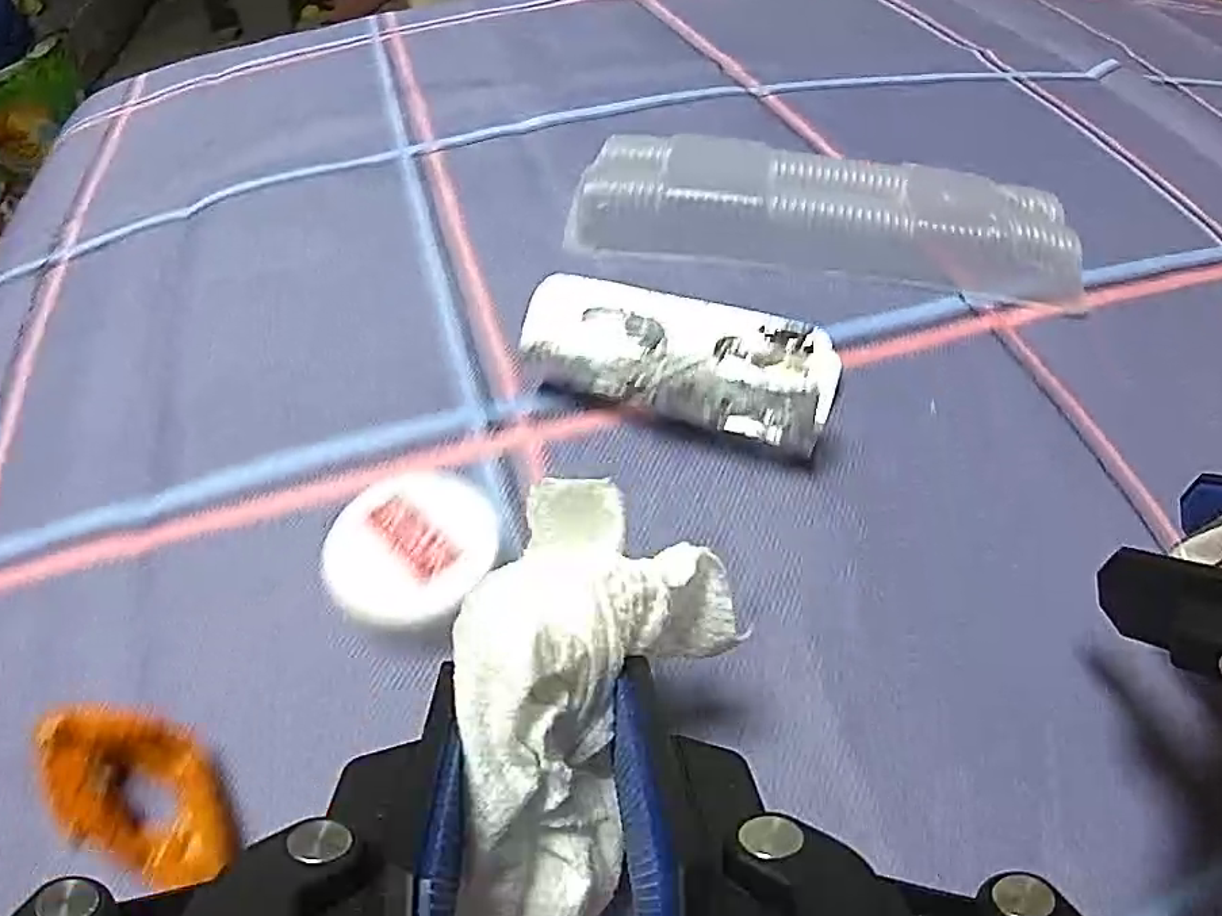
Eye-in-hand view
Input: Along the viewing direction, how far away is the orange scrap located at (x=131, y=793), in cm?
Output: 14.9 cm, roughly.
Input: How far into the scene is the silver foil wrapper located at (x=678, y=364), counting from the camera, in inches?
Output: The silver foil wrapper located at (x=678, y=364) sits about 7.4 in away.
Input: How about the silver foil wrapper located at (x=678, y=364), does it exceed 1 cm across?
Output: Yes
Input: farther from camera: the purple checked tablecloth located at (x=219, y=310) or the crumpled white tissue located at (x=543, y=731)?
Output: It's the purple checked tablecloth.
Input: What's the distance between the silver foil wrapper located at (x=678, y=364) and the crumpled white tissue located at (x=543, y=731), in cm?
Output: About 10.6 cm apart.
